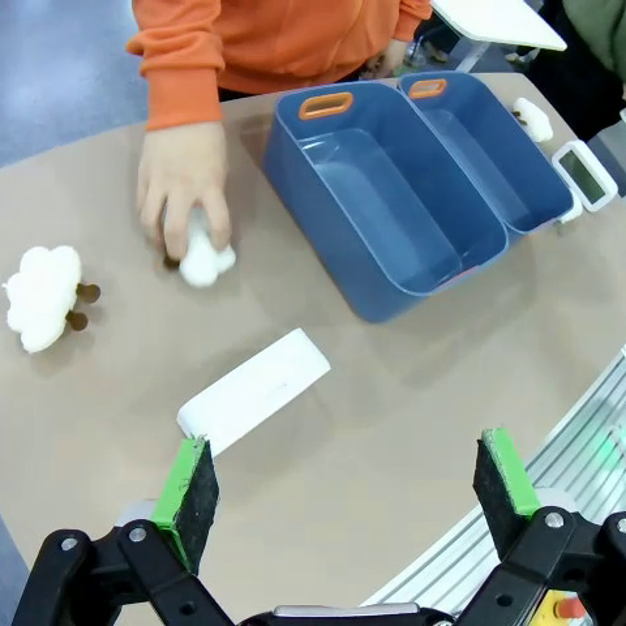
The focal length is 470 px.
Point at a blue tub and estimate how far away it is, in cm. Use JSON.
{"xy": [394, 221], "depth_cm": 60.2}
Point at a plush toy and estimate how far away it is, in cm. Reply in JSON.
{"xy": [43, 292], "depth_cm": 36.9}
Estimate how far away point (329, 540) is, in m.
0.425
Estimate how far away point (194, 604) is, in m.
0.073
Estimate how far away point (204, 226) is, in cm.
44.9
